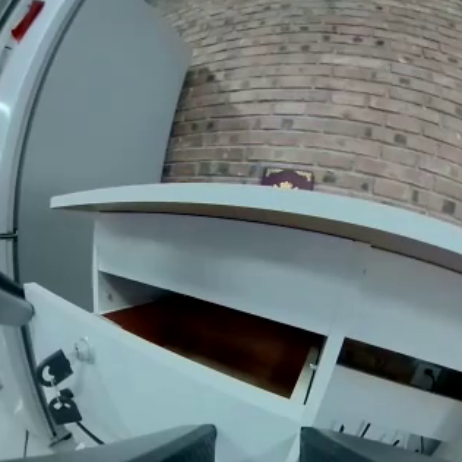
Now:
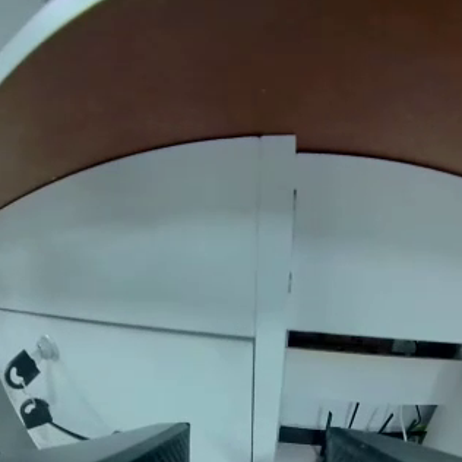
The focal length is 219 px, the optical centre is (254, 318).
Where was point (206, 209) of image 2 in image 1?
[321, 269]
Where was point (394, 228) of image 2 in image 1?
[406, 293]
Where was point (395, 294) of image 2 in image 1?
[401, 326]
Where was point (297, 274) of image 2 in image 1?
[355, 307]
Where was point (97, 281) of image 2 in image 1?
[244, 286]
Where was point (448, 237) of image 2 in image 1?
[435, 301]
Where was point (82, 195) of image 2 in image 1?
[248, 237]
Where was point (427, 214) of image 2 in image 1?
[425, 288]
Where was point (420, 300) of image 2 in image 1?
[414, 331]
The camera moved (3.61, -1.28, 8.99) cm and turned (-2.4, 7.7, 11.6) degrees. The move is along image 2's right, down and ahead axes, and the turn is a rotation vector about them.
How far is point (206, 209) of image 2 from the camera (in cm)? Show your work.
Same point in image 1: (321, 269)
Lens distortion: too large to triangulate
Depth by eye ≈ 7.2 cm
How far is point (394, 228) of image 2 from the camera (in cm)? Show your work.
Same point in image 1: (406, 293)
Lens distortion: too large to triangulate
Depth by eye ≈ 7.2 cm
